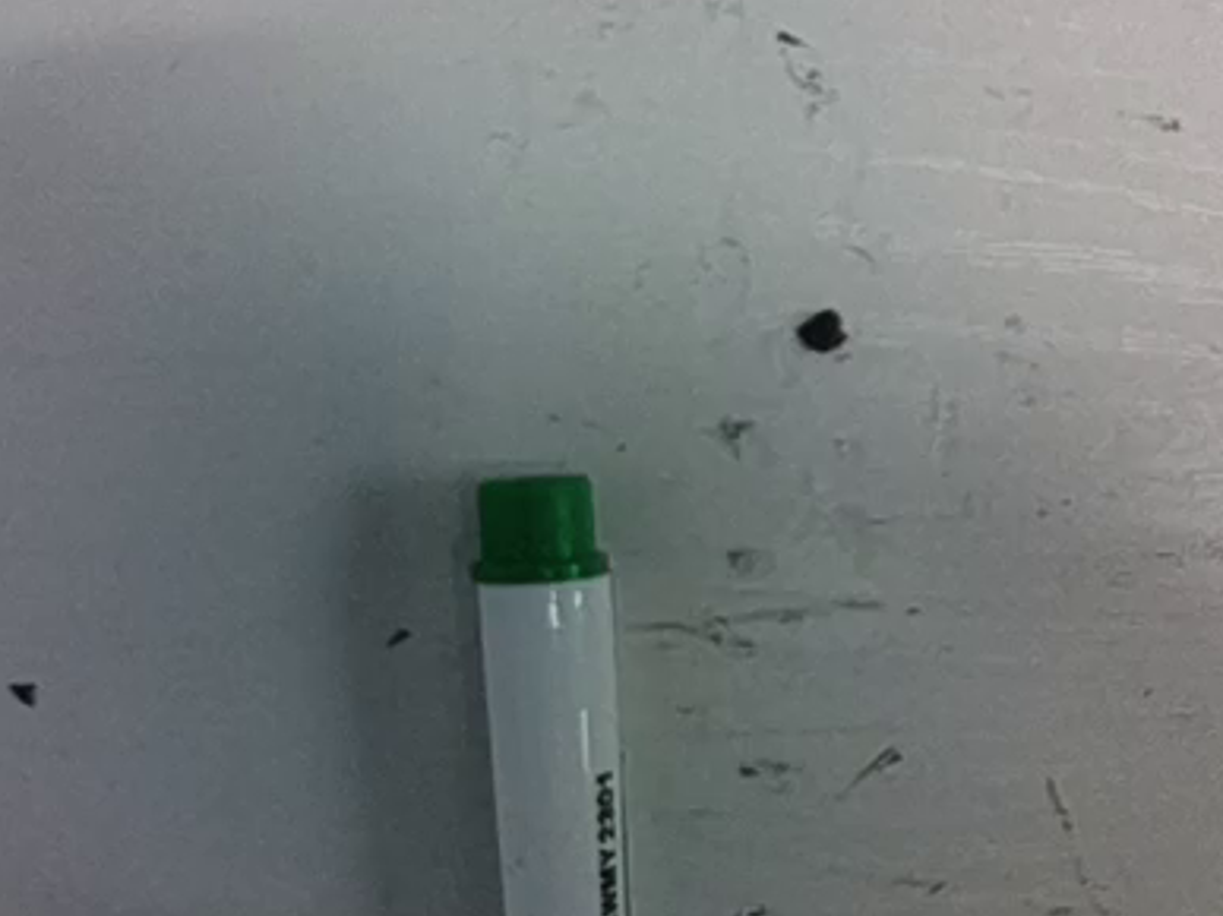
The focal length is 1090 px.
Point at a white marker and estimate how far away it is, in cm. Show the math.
Position in the image: (548, 592)
Edge pixels: (508, 912), (628, 901)
Span in pixels = sqrt((628 - 508)**2 + (912 - 901)**2) = 121 px
Actual span ~ 1.0 cm
Distance = focal length * actual span / span in pixels = 1090 * 1.0 / 121 = 9.0 cm
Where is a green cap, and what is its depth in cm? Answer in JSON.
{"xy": [532, 516], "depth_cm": 8.3}
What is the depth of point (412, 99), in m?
0.086
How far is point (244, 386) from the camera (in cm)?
8.9
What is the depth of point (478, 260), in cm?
8.8
